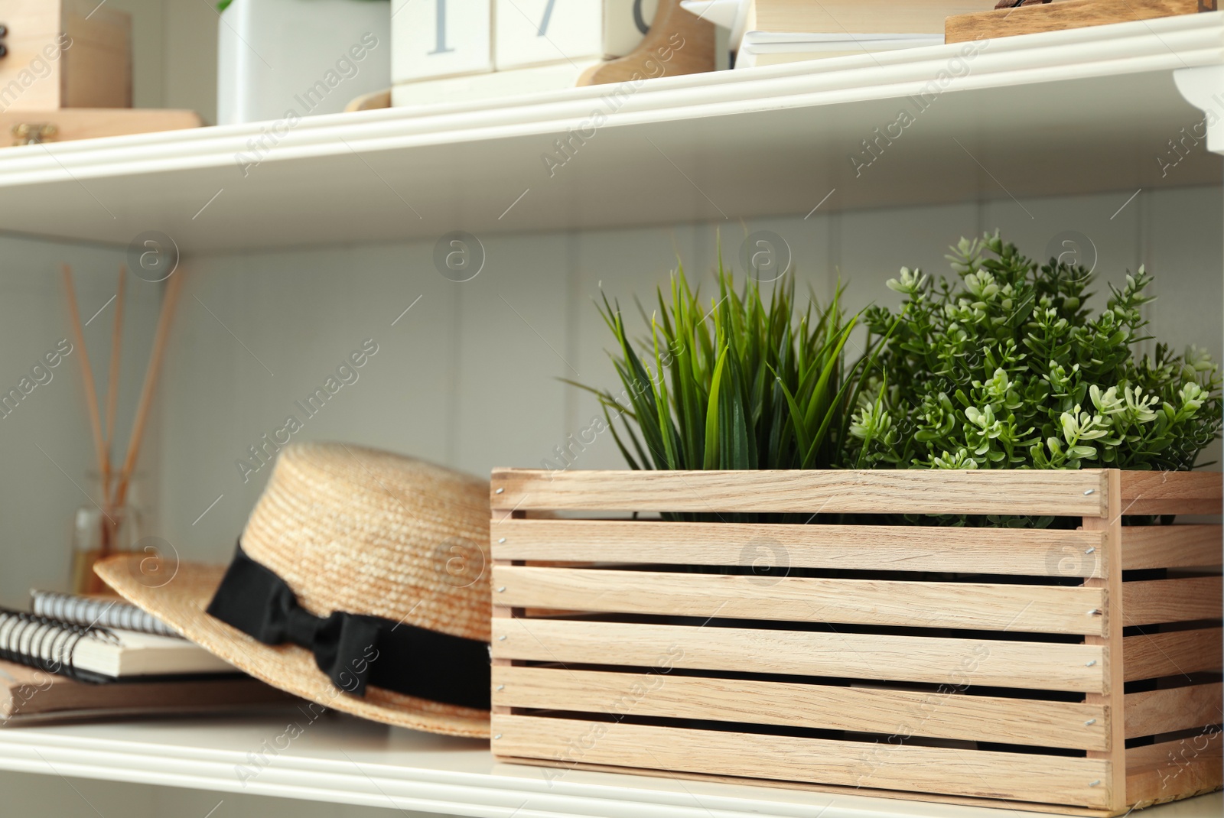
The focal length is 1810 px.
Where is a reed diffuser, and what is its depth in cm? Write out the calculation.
Location: (113, 482)
Edge pixels: (96, 592), (125, 269)
Span in the image = √((125 − 96)² + (592 − 269)²) = 324 px
True span ≈ 24.3 cm
Depth = focal length × true span / span in the image = 1810 × 24.3 / 324 = 135.8 cm
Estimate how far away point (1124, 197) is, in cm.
113.1
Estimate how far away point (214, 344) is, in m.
1.411
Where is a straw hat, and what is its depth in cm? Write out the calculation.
Location: (346, 569)
Edge pixels: (103, 561), (489, 605)
Span in the image = √((489 − 103)² + (605 − 561)²) = 388 px
True span ≈ 23.5 cm
Depth = focal length × true span / span in the image = 1810 × 23.5 / 388 = 109.6 cm
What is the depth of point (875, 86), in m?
0.908
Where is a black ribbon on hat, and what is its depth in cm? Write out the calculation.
Location: (355, 641)
Edge pixels: (218, 592), (487, 689)
Span in the image = √((487 − 218)² + (689 − 592)²) = 286 px
True span ≈ 17.2 cm
Depth = focal length × true span / span in the image = 1810 × 17.2 / 286 = 108.9 cm
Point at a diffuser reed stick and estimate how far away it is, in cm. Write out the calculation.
Location: (148, 387)
Edge pixels: (119, 505), (180, 271)
Span in the image = √((180 − 119)² + (505 − 271)²) = 242 px
True span ≈ 18.9 cm
Depth = focal length × true span / span in the image = 1810 × 18.9 / 242 = 141.4 cm
